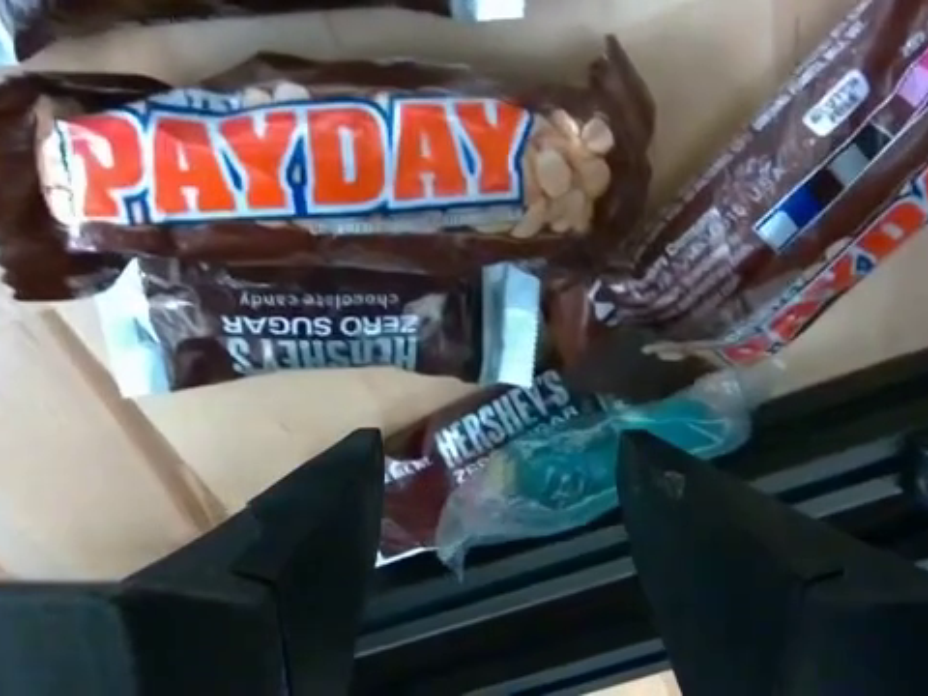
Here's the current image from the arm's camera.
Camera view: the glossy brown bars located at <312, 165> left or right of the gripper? left
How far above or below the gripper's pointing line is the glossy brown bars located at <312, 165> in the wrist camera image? up by 5.1 centimeters
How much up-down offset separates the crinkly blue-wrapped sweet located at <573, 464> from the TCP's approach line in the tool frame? down by 1.2 centimeters
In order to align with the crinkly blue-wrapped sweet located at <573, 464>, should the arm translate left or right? right
